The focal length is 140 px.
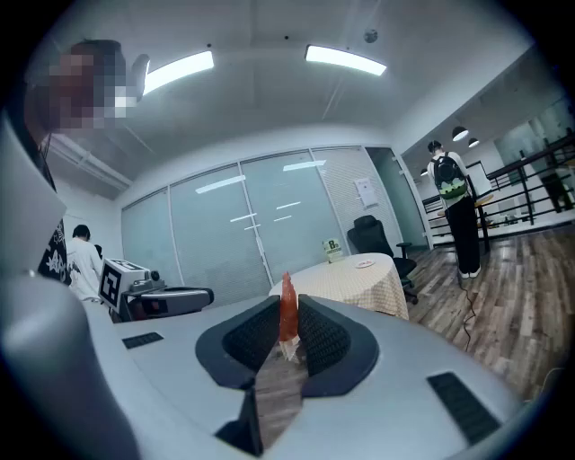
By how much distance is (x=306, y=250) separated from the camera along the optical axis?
168.8cm

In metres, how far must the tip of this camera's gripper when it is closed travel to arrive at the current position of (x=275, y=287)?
1.165

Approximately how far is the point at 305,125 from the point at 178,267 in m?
2.891

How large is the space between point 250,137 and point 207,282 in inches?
83.57

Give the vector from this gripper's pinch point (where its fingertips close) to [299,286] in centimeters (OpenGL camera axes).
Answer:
(9.0, -38.5, -89.5)

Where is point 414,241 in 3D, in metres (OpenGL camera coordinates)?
(2.554, -0.243, -2.185)

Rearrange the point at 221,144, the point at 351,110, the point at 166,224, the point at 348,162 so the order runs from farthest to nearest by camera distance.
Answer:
the point at 351,110 > the point at 348,162 > the point at 221,144 > the point at 166,224

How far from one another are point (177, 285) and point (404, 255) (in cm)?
286.3

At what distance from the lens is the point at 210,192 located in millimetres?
1627

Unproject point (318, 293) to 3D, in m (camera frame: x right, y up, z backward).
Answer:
(0.173, -0.374, -0.743)

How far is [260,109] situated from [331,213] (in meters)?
2.206

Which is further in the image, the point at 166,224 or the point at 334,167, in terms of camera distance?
the point at 334,167

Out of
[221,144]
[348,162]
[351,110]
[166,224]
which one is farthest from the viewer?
[351,110]

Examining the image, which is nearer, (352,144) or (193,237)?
(193,237)

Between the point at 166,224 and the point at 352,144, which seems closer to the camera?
the point at 166,224

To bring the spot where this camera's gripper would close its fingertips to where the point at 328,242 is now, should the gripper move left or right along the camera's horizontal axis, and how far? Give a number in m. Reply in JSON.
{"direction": "right", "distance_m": 0.425}

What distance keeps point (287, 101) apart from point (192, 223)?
8.816 feet

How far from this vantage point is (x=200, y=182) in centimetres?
162.9

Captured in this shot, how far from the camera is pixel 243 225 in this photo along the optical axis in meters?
1.622

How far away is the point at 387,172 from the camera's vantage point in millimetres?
2439

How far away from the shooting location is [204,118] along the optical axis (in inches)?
68.91

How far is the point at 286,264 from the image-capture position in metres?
1.621

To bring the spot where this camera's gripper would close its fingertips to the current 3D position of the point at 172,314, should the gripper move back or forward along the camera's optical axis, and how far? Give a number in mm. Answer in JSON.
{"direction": "forward", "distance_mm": 25}

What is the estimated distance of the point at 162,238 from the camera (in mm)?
1433

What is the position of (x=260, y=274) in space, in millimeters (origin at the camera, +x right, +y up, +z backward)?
(-341, -537, -1557)

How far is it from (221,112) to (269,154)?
131.6 centimetres

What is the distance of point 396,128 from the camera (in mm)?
2024
